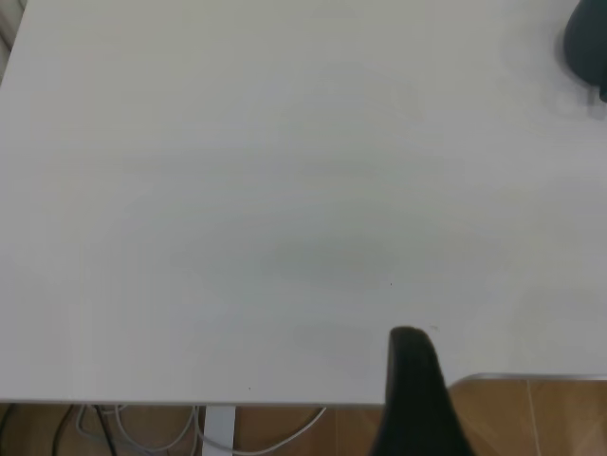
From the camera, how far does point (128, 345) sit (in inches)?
18.47

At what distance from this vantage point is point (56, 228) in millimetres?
515

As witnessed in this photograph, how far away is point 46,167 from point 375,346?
50.6 centimetres

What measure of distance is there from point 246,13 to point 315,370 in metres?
0.383

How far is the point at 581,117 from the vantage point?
0.551 metres

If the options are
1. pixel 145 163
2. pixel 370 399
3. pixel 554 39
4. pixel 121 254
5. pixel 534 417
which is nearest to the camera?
pixel 370 399

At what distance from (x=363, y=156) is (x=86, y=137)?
0.862 ft

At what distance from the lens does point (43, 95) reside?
578mm

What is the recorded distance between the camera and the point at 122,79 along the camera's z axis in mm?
584

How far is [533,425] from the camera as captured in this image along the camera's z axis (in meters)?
1.234

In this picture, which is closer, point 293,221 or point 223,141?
point 293,221

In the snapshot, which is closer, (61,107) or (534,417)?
(61,107)

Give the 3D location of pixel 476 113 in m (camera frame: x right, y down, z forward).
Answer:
(0.158, -0.116, 0.556)

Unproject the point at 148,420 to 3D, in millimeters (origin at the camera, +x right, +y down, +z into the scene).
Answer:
(-349, 400, 1264)

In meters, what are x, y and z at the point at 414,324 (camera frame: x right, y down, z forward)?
(0.085, 0.072, 0.470)

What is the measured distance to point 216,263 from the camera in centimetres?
49.7

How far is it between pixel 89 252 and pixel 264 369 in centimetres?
18.5

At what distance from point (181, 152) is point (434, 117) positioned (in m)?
0.242

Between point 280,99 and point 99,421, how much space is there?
0.977 m

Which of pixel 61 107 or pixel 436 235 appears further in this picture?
pixel 61 107

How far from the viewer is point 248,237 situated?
0.507 m

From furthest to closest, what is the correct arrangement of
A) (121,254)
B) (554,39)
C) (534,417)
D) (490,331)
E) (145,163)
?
(534,417) → (554,39) → (145,163) → (121,254) → (490,331)

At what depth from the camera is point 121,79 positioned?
584 millimetres
